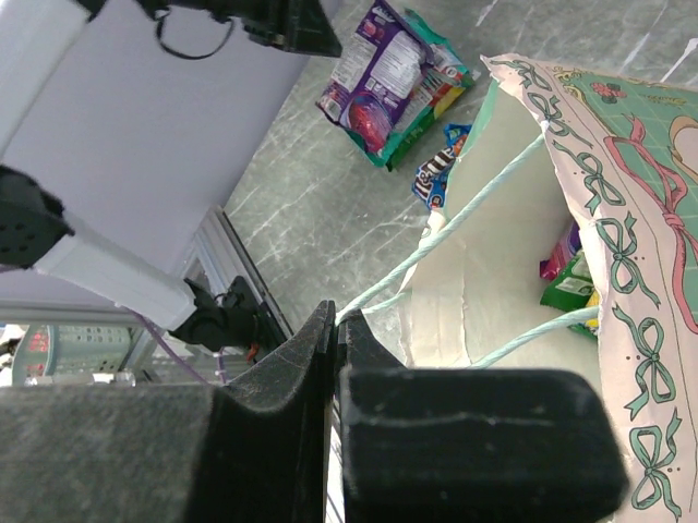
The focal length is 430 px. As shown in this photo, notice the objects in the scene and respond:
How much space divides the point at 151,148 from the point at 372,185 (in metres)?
0.405

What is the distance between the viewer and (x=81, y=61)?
592 mm

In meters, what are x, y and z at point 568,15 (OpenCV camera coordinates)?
(0.222, -0.255, 0.446)

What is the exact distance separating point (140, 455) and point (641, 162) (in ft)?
0.756

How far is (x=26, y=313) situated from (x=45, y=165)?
0.330m

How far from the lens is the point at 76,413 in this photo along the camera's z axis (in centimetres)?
3.5

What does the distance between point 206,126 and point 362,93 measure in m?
0.374

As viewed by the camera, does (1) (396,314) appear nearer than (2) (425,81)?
No

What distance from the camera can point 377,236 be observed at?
569 millimetres

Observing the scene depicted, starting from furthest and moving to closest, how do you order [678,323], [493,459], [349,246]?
[349,246] → [678,323] → [493,459]

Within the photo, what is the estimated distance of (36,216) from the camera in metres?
0.401

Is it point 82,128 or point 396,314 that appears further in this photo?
point 82,128

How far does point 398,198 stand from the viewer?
1.826 feet

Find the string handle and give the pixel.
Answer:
[423, 252]

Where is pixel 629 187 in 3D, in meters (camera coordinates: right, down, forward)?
(0.120, -0.031, 0.187)

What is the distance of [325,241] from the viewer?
635 millimetres

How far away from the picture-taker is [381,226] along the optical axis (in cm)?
57.0

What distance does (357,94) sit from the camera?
50.3cm
